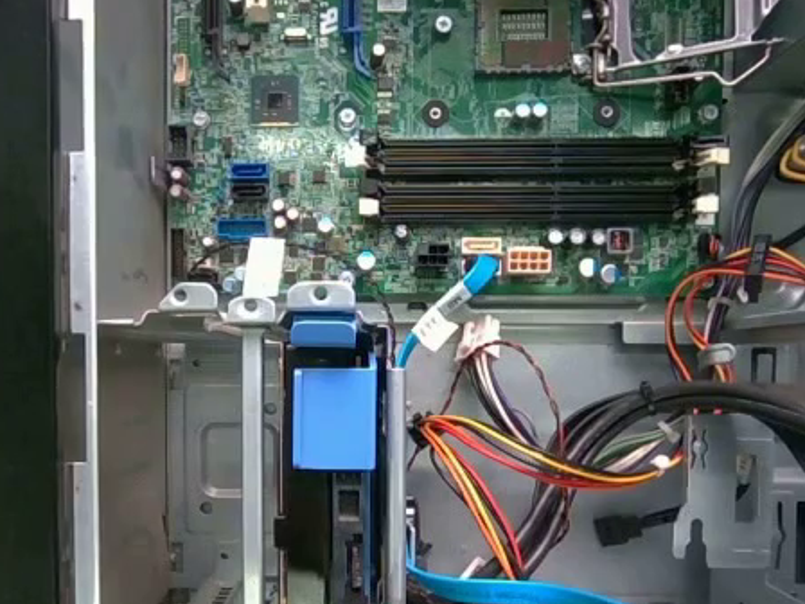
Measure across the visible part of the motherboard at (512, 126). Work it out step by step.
Actual size ≈ 24.4 cm
Opposite edges: (169, 126), (721, 126)
Size in the image = 721 − 169 = 552 px
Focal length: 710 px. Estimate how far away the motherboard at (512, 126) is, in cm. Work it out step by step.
Depth = focal length × actual size ÷ size in the image = 710 × 24.4 ÷ 552 = 31.4 cm
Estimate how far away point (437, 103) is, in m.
0.32
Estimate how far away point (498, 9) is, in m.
0.31
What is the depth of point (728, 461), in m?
0.28
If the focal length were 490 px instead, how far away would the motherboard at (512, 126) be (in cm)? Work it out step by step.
Depth = focal length × actual size ÷ size in the image = 490 × 24.4 ÷ 552 = 21.7 cm
